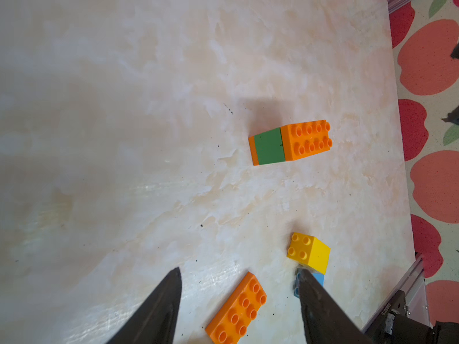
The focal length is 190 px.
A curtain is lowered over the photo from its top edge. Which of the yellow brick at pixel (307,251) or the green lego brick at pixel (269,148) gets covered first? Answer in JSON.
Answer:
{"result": "the green lego brick"}
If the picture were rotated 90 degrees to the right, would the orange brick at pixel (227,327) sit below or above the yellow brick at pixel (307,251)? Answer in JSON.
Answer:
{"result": "above"}
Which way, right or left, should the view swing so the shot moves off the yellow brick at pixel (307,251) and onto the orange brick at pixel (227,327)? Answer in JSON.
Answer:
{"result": "left"}
